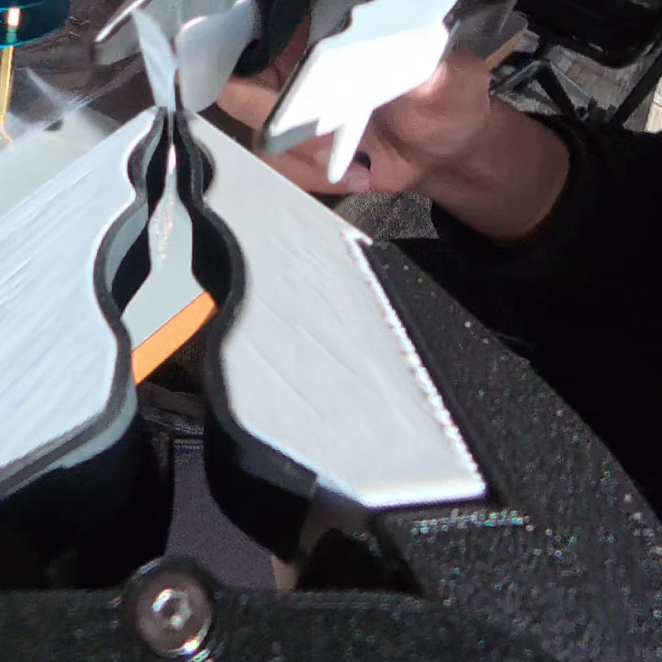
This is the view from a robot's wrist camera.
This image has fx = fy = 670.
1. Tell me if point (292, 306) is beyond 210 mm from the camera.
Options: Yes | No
No
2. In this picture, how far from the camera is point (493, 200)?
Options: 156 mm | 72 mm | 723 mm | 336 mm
336 mm
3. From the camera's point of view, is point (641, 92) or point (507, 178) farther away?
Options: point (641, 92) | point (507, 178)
point (641, 92)
